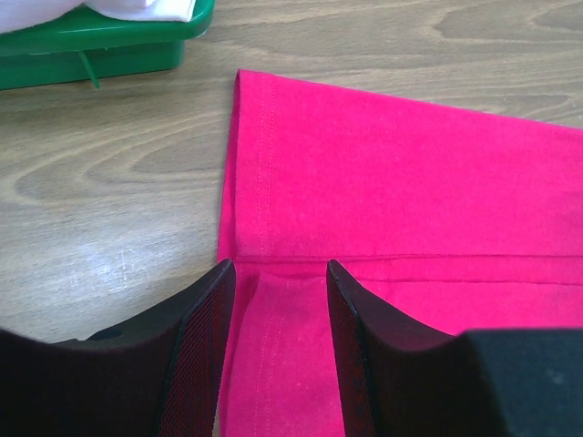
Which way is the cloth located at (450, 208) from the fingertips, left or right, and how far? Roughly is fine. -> I need to move sideways to line up with the cloth located at (450, 208), and the move is 5in right.
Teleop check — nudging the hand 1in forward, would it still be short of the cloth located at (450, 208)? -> yes
